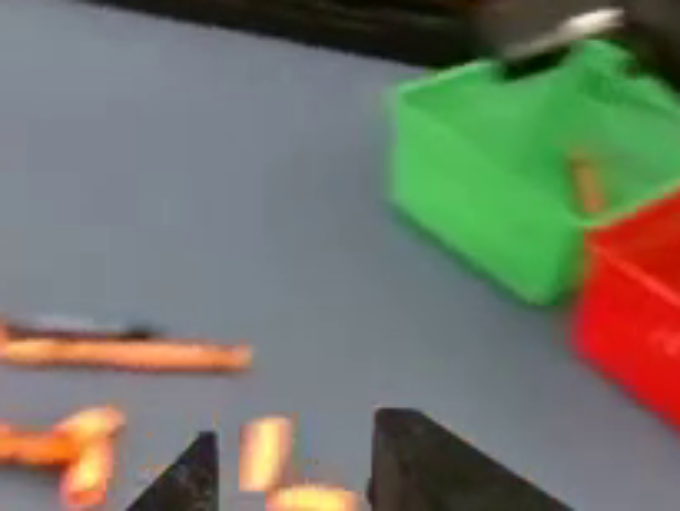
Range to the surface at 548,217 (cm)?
44.8
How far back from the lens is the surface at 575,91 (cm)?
58.5
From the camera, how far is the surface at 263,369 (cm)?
41.3
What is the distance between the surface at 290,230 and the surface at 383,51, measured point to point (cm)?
18.6
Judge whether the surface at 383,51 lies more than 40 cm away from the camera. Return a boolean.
true
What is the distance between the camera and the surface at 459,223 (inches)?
19.2
